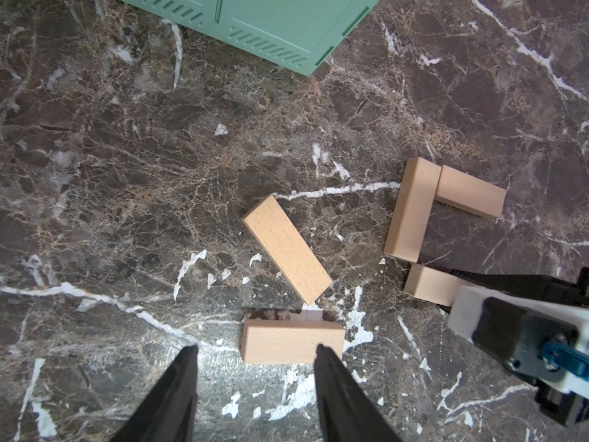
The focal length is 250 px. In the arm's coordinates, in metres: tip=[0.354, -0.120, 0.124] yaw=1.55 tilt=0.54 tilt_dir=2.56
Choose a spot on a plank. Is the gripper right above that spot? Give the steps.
Plank: at (268, 223)
Going straight down, the gripper lands at: (216, 284)
Error right in the image ~ 0.039 m
Error up in the image ~ 0.046 m
Image right, in the arm's axes = (cos(yaw), sin(yaw)) = (cos(1.55), sin(1.55)) = (0.021, 1.000)
Image up, in the arm's axes = (-sin(yaw), cos(yaw)) = (-1.000, 0.021)
Move = error right * image right + error up * image up = 0.039 * (0.021, 1.000) + 0.046 * (-1.000, 0.021) = (-0.045, 0.040) m
New position = tip + move = (0.354, -0.120) + (-0.045, 0.040) = (0.309, -0.080) m
Distance to move = sqrt((-0.045)**2 + 0.040**2) = 0.060 m
Lined up (within 0.02 m)? 0.060 >= 0.02, so no
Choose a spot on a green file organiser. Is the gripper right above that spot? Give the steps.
Green file organiser: at (291, 32)
Going straight down, the gripper lands at: (216, 284)
Error right in the image ~ 0.046 m
Error up in the image ~ 0.168 m
Image right, in the arm's axes = (cos(yaw), sin(yaw)) = (cos(1.55), sin(1.55)) = (0.021, 1.000)
Image up, in the arm's axes = (-sin(yaw), cos(yaw)) = (-1.000, 0.021)
Move = error right * image right + error up * image up = 0.046 * (0.021, 1.000) + 0.168 * (-1.000, 0.021) = (-0.167, 0.050) m
New position = tip + move = (0.354, -0.120) + (-0.167, 0.050) = (0.187, -0.070) m
Distance to move = sqrt((-0.167)**2 + 0.050**2) = 0.174 m
Lined up (within 0.02 m)? 0.174 >= 0.02, so no
